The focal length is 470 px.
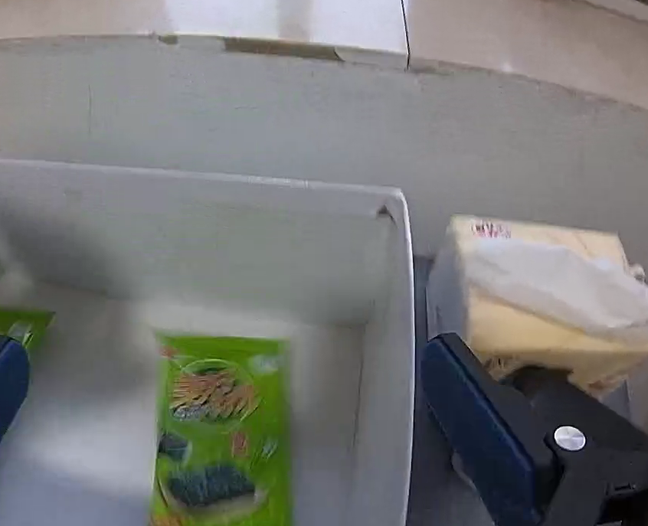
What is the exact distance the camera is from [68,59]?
1.104 feet

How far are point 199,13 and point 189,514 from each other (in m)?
0.377

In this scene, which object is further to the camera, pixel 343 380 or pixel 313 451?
pixel 343 380

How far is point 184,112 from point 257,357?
0.218 meters

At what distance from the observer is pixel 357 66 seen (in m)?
0.322

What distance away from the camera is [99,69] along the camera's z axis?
0.342 m

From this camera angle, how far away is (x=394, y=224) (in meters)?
0.235

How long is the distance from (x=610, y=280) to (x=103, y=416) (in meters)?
0.292

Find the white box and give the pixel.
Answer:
(391, 365)

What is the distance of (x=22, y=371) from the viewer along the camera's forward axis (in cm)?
9.3

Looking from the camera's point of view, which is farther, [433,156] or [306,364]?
[433,156]

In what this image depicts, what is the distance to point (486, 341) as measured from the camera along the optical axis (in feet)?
0.754

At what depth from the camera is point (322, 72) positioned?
32.8cm

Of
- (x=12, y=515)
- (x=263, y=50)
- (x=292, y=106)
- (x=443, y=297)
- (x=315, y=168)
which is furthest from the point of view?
(x=315, y=168)

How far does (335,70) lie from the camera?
0.326 meters

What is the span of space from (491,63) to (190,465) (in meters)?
0.334

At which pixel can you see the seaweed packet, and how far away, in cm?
(220, 454), 22.9 cm

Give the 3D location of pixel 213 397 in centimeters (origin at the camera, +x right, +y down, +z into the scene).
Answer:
(-5.8, 7.6, 25.0)

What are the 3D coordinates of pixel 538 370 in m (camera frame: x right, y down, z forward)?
(0.116, 0.059, 0.228)
